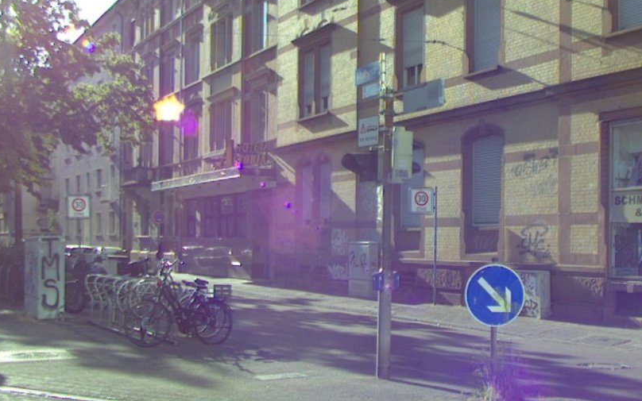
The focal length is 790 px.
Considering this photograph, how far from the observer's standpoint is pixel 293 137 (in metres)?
28.3

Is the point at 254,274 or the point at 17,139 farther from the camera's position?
the point at 254,274

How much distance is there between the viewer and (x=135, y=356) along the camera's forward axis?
452 inches

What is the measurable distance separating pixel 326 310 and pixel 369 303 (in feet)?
4.13

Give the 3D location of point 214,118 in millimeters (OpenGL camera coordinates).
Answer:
(-4593, 3403, -34672)

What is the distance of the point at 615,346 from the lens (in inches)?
539

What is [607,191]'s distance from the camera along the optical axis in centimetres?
1609

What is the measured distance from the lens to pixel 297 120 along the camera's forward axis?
27.9 metres

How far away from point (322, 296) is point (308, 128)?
19.7ft

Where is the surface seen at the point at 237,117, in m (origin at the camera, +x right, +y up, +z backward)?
(-3.41, 3.27, -32.53)

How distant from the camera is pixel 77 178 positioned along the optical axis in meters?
59.7

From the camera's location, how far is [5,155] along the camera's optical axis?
92.1ft

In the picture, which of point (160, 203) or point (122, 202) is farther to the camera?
point (122, 202)

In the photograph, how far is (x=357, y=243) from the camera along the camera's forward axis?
23.6 meters

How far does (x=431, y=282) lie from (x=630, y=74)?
25.6ft

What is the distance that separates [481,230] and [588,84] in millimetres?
4708

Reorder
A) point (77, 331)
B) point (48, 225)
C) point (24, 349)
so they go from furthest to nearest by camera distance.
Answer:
point (48, 225) > point (77, 331) > point (24, 349)

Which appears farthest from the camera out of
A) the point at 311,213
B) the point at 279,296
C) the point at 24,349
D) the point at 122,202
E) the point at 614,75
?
the point at 122,202

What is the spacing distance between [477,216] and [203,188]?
1846cm

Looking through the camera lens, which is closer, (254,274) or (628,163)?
(628,163)

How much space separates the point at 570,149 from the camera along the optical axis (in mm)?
16905

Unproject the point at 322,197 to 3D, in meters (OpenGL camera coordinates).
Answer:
(0.05, 0.10, -26.77)

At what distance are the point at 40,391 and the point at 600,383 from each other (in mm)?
6384
